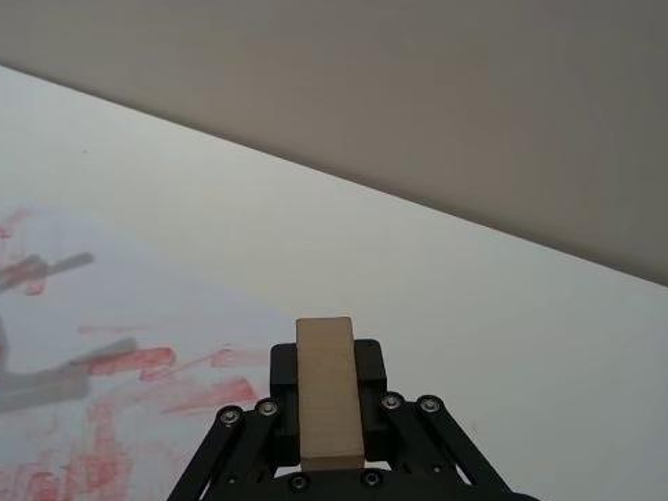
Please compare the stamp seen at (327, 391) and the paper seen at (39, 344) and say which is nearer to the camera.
stamp
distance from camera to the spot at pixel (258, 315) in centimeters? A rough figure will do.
31
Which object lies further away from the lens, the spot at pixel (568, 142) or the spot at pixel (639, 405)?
spot at pixel (568, 142)
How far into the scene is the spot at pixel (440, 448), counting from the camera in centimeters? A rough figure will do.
14
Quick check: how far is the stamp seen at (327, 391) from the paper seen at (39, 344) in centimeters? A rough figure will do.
20
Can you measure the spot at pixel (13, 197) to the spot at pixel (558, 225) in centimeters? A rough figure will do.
38
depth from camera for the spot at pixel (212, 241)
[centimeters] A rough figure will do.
36
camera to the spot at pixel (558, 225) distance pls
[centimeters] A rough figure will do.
37
